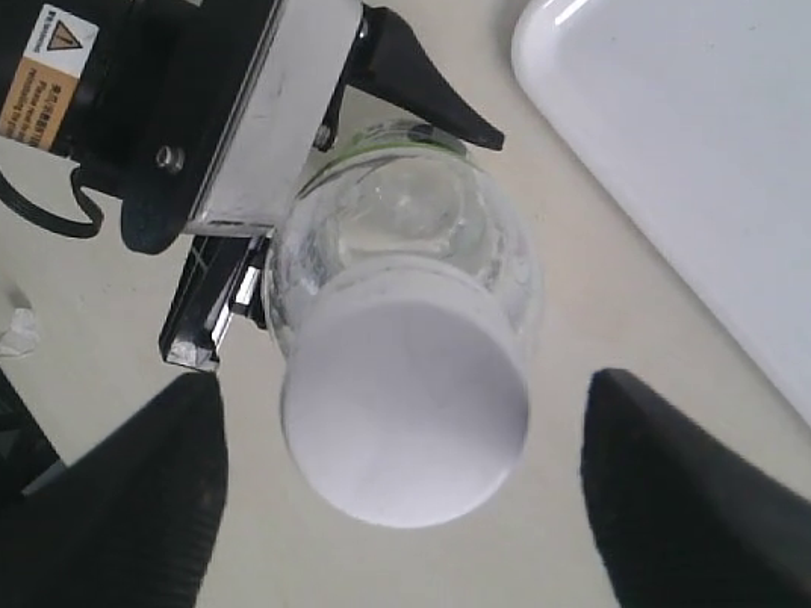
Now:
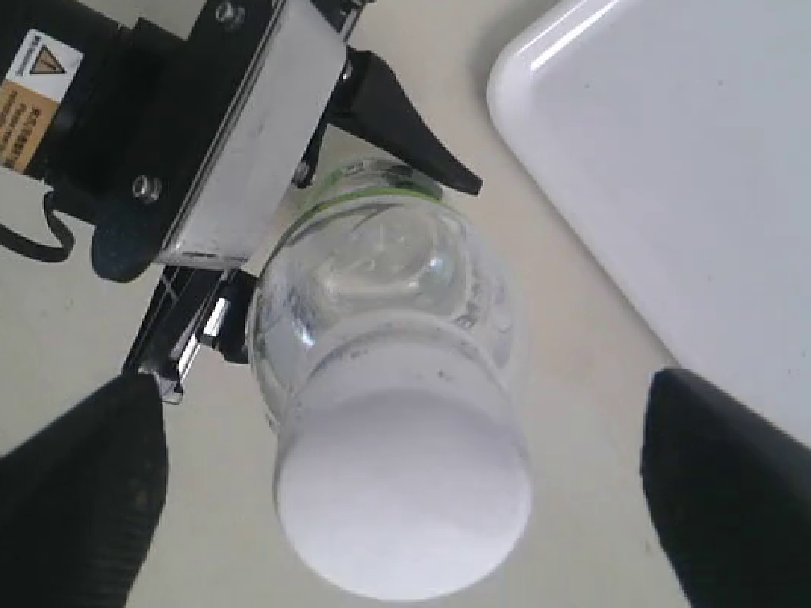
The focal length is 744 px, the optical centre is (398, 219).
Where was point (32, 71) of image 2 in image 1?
[49, 48]
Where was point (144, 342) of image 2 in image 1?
[178, 313]
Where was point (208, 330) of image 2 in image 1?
[239, 299]
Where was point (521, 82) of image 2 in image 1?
[545, 38]
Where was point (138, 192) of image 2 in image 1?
[162, 163]
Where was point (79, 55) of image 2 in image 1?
[94, 28]
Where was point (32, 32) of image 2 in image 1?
[46, 7]
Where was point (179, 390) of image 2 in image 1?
[215, 359]
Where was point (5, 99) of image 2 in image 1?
[25, 77]
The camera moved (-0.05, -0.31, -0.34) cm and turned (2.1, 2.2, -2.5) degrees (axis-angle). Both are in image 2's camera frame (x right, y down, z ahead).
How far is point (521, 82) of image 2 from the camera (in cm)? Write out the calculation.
Match in image 1: (545, 38)
Lens distortion: small
With the camera's turn undone = (545, 38) rotated by (-2.1, -2.2, 2.5) degrees = (522, 74)
Shift in y = 74 − 82 = -8 px, too small to triangulate
Estimated depth ≈ 33.6 cm
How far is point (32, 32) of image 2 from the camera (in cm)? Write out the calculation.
Match in image 1: (46, 7)
Lens distortion: small
With the camera's turn undone = (46, 7) rotated by (-2.1, -2.2, 2.5) degrees = (23, 17)
Shift in y = 17 − 32 = -15 px
Pixels from centre = 17 − 219 = -202 px
Depth = (focal length × move down − pixels from centre × move ahead) ÷ shift = (744 × (-0.31) − (-202) × (-0.34)) ÷ (-15) = (-230.64 − 68.68) ÷ (-15) = -299.32 ÷ (-15) = 20.0 cm
